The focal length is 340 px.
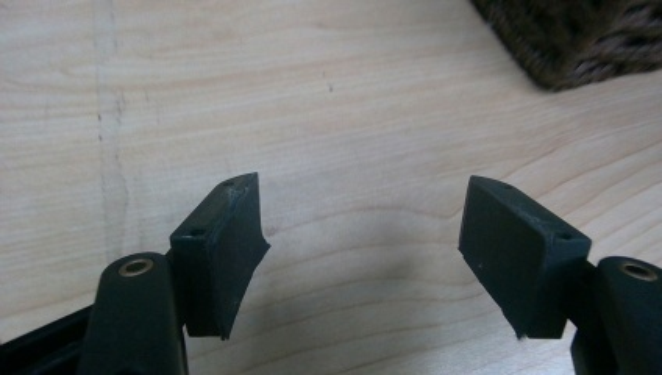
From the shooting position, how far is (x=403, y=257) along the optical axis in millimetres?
123

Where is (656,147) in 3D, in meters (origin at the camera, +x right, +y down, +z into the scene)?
(0.141, -0.017, 0.146)

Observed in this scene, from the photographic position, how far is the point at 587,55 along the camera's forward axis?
0.438 feet

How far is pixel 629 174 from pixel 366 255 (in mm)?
117

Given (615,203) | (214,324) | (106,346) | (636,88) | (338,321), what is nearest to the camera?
(106,346)

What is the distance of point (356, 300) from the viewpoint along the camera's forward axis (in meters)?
0.12

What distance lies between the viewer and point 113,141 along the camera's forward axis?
0.14 meters

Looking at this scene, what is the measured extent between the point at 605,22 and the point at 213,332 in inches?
6.33

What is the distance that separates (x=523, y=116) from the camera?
0.493ft

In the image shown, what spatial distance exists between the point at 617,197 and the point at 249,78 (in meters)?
0.16

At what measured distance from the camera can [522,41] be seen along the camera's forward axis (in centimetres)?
15.3

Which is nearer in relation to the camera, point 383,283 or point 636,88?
point 383,283

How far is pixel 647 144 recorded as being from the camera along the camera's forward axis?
14.6 centimetres

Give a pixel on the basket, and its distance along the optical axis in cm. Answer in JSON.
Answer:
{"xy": [570, 39], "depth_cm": 13.2}

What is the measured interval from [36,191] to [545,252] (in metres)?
0.17

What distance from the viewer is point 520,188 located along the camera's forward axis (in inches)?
5.35

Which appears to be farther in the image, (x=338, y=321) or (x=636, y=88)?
(x=636, y=88)

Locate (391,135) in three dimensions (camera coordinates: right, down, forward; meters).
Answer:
(0.025, -0.022, 0.144)
